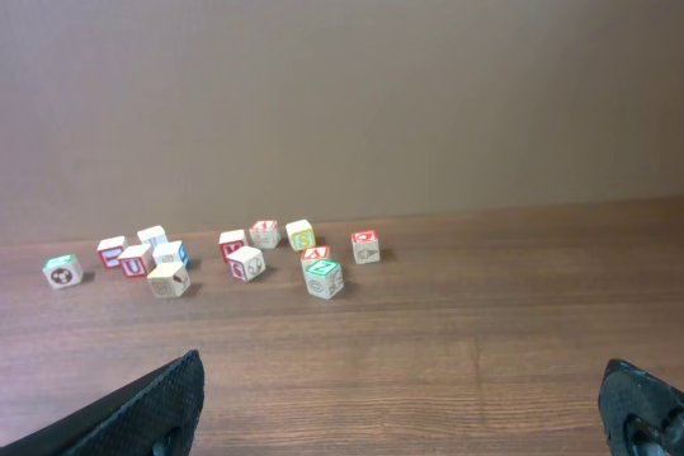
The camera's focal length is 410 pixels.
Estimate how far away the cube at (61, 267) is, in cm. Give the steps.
True span ~ 3.8 cm
Opposite edges: (59, 256), (66, 286)
Span in pixels = sqrt((66 - 59)**2 + (286 - 256)**2) = 31 px
Depth = focal length * true span / span in pixels = 410 * 3.8 / 31 = 50.3 cm
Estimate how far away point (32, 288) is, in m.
0.51
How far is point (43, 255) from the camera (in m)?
0.60
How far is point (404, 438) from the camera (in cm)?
28.6
